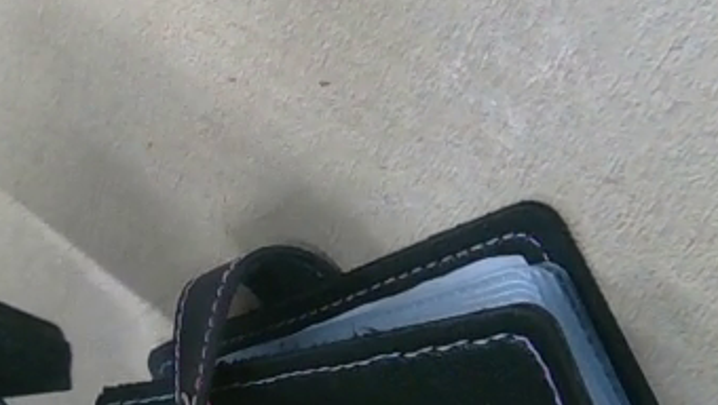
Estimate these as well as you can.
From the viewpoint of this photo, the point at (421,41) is 5.7 inches away.
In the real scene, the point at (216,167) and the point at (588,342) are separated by 3.0 inches, point to point.
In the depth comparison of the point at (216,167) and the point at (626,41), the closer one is the point at (626,41).
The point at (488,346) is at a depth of 5.1 inches.
